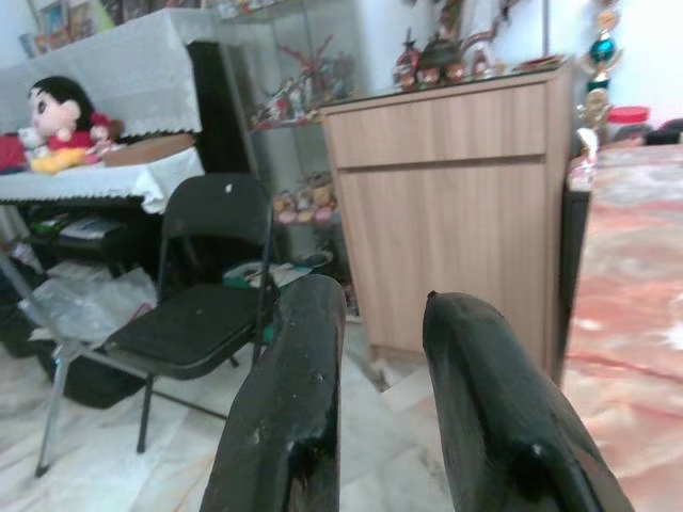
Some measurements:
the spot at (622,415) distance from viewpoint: 0.261 m.
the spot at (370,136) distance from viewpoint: 1.067 m.
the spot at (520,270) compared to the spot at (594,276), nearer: The spot at (594,276).
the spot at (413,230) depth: 1.129 m.
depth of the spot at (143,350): 1.027 m.
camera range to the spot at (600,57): 1.063 m.
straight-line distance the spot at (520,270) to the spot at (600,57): 0.571 m.
